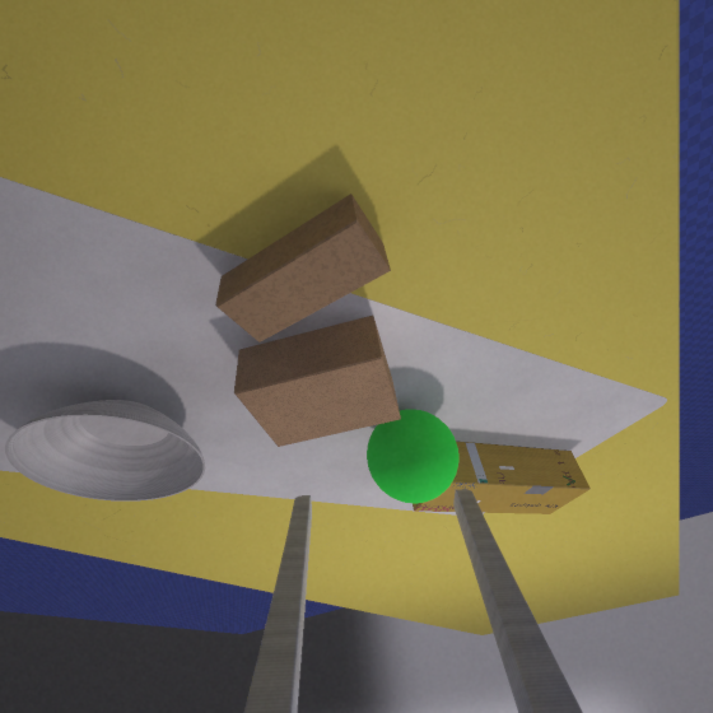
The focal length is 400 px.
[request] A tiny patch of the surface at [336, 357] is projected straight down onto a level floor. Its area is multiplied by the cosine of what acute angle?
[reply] 90 degrees
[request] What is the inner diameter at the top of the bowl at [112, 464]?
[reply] 4.4 in
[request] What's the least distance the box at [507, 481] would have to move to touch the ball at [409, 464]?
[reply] 0.6 in
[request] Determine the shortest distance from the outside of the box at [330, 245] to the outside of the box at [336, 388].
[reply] 0.9 in
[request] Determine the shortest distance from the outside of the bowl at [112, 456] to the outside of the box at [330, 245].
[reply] 3.4 in
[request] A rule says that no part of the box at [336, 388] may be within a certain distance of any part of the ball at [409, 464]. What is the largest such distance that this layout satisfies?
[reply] 0.7 in
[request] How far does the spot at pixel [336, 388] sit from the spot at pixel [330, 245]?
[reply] 3.4 in
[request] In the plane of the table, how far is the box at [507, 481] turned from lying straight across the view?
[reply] 18 degrees
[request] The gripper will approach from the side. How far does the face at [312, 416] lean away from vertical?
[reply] 90 degrees
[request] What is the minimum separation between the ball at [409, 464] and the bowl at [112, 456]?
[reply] 4.4 in
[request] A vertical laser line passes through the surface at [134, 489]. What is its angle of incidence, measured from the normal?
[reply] 57 degrees
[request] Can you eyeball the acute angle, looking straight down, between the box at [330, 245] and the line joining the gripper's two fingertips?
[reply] 31 degrees
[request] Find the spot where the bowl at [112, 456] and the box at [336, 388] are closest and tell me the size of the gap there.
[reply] 1.9 in
